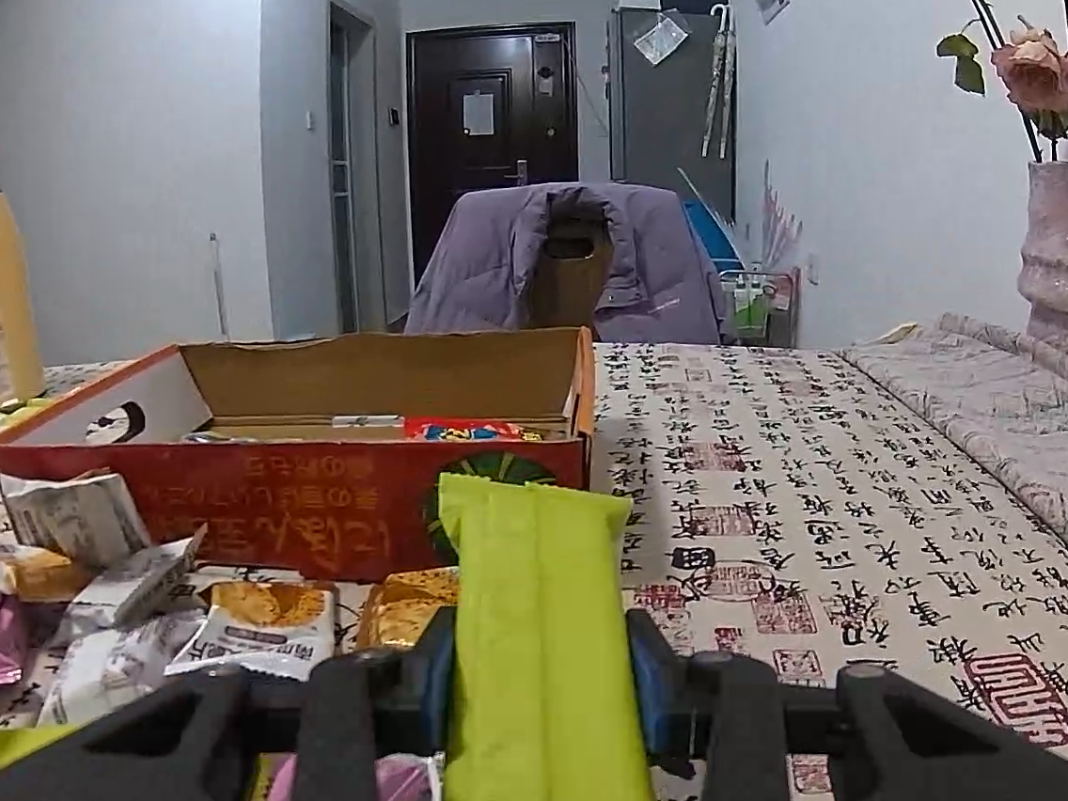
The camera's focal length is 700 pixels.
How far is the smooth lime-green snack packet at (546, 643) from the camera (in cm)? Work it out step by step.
Physical size ≈ 3.0 cm
Edge pixels: (453, 645), (629, 643)
Size in pixels = √((629 - 453)² + (645 - 643)²) = 176 px
Distance from the camera = focal length × physical size / size in pixels = 700 × 3.0 / 176 = 11.9 cm
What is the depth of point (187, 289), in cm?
275.8
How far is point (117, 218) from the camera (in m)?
2.637
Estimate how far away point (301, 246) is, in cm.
307.8
